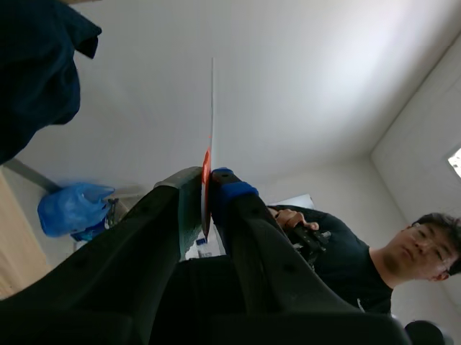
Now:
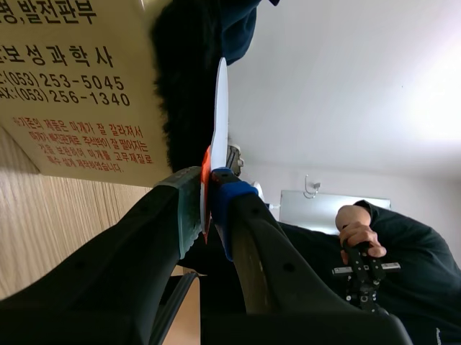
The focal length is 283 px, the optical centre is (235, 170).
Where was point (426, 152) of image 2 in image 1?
[316, 142]
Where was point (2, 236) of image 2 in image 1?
out of view
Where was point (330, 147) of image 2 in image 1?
[238, 165]
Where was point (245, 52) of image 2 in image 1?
[77, 105]
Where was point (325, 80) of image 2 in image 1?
[203, 109]
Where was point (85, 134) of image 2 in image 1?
out of view
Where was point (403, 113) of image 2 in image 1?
[281, 116]
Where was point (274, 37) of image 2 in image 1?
[138, 84]
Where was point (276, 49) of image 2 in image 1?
[145, 94]
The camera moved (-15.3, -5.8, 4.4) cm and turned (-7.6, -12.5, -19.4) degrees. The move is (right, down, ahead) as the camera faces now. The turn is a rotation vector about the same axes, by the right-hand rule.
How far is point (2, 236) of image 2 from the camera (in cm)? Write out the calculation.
Match in image 1: out of view, so can't triangulate
Estimated depth ~ 16.1 cm
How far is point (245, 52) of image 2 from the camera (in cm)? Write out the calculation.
Match in image 1: (77, 105)
Lens distortion: small
With the camera's turn undone = (77, 105) rotated by (7.6, 12.5, 19.4) degrees = (178, 34)
Shift in x = 178 - 245 = -67 px
Pixels from centre = 178 - 235 = -57 px
Depth = (focal length * move right - pixels from centre * move ahead) / shift = (283 * (-15.3) - (-57) * 4.4) / (-67) = (-4329.9 - (-250.8)) / (-67) = -4079.1 / (-67) = 60.9 cm
